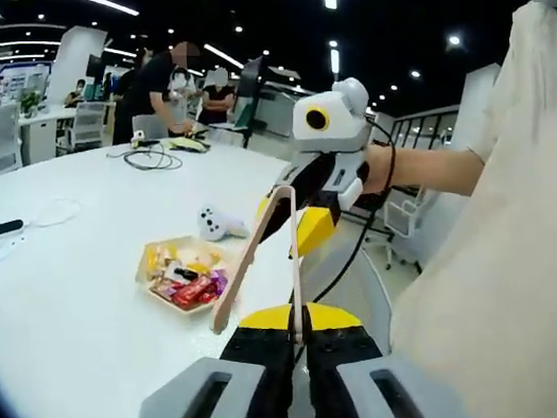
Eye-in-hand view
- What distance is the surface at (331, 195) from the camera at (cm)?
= 19.5
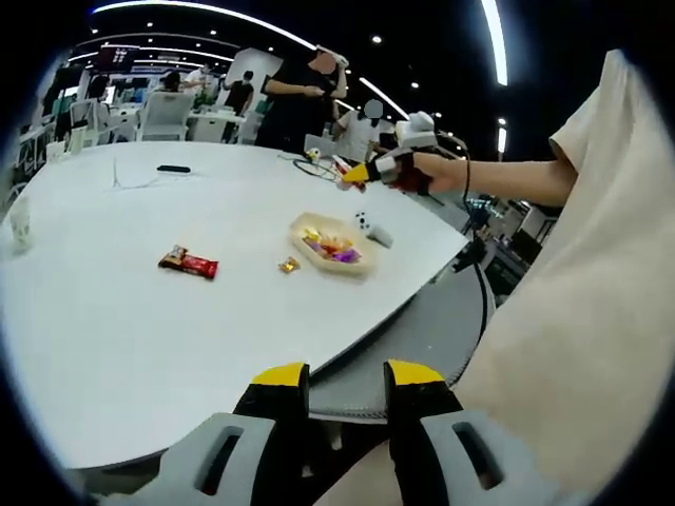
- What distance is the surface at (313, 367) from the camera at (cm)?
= 25.4
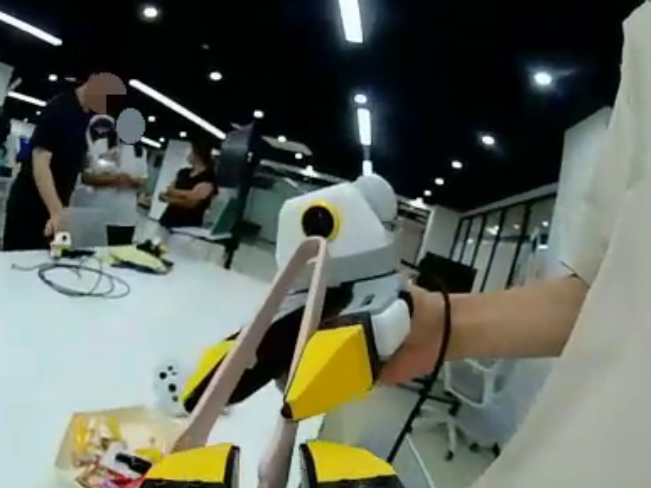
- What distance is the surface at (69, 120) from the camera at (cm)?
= 117.2
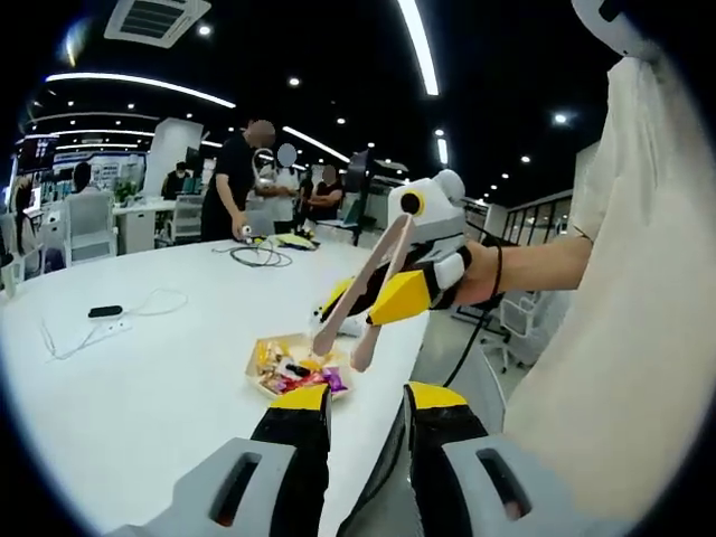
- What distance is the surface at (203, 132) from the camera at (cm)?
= 399.2
